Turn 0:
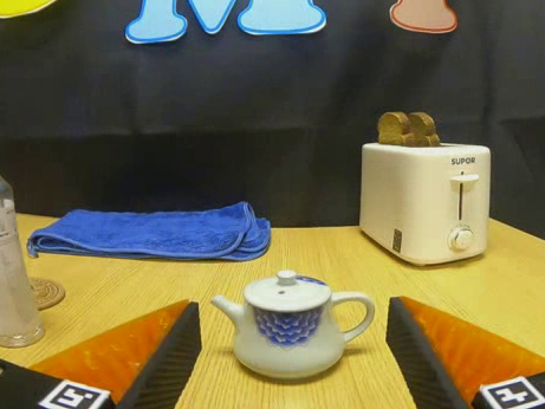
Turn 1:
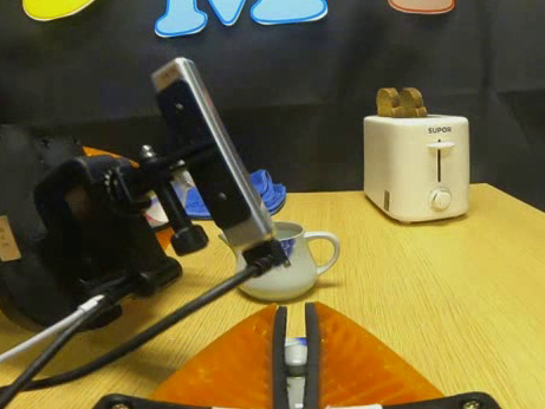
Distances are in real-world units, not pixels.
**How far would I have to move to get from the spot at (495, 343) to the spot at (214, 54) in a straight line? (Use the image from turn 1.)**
around 696 mm

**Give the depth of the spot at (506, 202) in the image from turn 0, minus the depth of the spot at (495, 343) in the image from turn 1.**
427 mm

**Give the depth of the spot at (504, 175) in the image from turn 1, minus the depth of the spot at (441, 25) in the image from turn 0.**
100 mm

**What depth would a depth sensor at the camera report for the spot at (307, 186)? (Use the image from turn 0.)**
around 653 mm

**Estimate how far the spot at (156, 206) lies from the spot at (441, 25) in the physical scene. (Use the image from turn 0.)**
around 660 mm

